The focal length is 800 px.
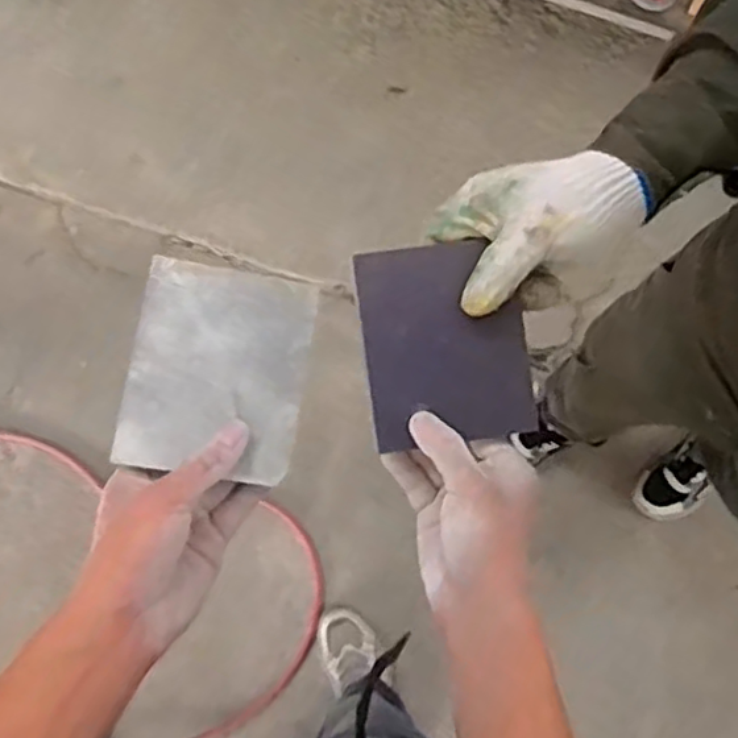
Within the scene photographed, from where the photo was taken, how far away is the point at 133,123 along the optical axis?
168.8 centimetres

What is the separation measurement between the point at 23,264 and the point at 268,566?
75.1 centimetres

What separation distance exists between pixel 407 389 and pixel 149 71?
1.473 m

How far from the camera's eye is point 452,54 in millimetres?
1655

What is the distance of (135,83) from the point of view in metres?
1.711

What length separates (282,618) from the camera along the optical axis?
55.42 inches

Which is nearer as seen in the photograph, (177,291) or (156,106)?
(177,291)

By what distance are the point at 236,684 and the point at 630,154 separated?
118.2cm

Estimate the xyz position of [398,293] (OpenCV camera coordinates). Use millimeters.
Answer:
(18, -45, 470)

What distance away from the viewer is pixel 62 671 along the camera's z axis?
1.289 feet

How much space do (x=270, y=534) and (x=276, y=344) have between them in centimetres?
103.2

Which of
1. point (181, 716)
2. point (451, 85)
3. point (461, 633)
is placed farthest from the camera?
point (451, 85)

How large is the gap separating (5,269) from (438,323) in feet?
4.400

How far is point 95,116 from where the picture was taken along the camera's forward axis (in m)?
1.716

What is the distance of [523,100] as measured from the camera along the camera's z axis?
5.205ft

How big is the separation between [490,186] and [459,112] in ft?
3.991

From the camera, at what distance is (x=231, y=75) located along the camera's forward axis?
1.668 m

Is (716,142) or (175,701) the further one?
(175,701)

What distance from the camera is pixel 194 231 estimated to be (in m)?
1.592

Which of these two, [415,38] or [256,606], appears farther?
[415,38]

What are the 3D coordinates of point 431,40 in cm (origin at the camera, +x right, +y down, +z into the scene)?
(13.4, -70.2, 166.9)

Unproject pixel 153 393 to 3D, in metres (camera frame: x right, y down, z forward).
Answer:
(-0.121, 0.013, 0.460)

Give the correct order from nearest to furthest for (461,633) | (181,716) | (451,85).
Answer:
(461,633) < (181,716) < (451,85)
